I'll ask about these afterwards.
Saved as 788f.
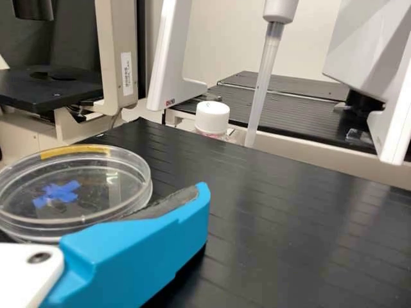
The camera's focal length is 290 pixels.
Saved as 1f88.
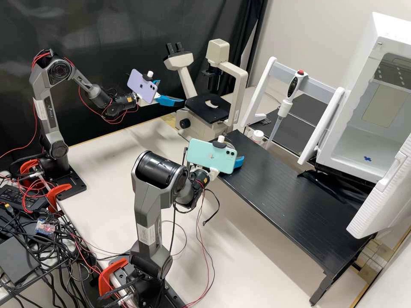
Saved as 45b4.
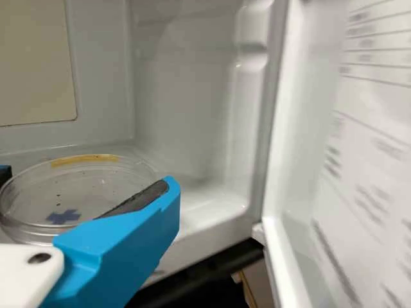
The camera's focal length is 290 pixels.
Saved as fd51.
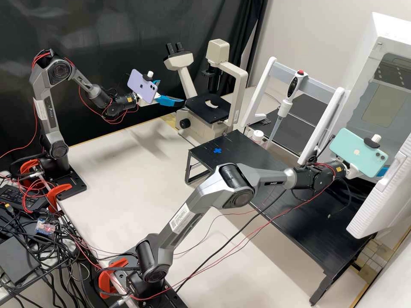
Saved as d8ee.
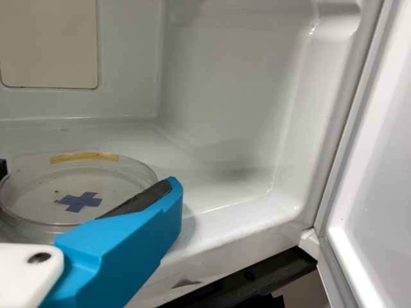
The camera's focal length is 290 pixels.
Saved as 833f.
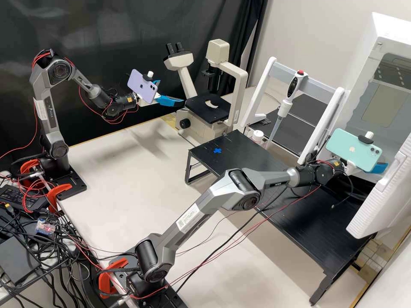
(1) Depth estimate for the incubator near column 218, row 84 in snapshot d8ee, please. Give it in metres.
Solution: Roughly 0.277 meters.
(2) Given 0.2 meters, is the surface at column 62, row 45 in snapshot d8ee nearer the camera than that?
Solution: No
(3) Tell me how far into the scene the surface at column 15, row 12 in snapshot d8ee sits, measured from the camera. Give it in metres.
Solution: It's roughly 0.287 meters from the lens.
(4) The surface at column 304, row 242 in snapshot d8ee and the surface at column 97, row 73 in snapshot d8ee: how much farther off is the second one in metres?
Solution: By about 0.122 meters.
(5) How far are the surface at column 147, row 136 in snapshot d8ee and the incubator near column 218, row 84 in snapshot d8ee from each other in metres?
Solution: Close to 0.107 meters.
